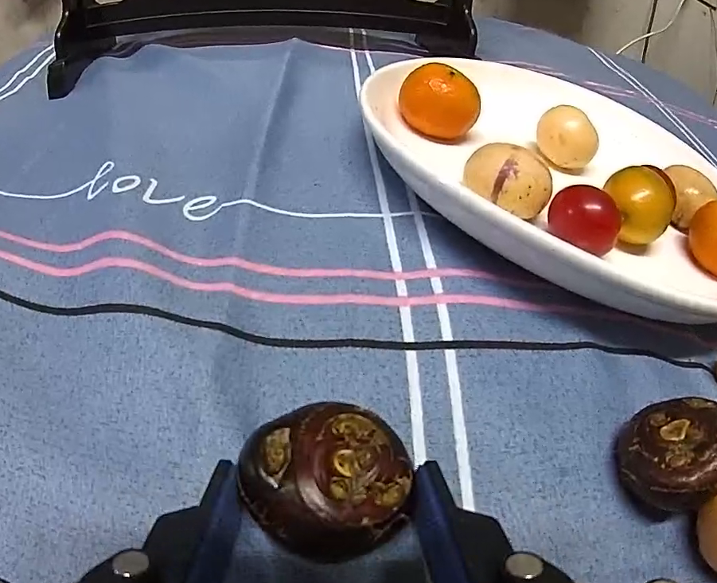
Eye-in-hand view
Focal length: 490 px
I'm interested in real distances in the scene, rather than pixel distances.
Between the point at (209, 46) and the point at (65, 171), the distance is twenty-three centimetres.
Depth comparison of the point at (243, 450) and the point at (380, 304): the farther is the point at (380, 304).
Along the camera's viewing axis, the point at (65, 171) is twenty-two centimetres out.
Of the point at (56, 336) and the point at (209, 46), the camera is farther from the point at (209, 46).
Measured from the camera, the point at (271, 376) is fifteen centimetres away.
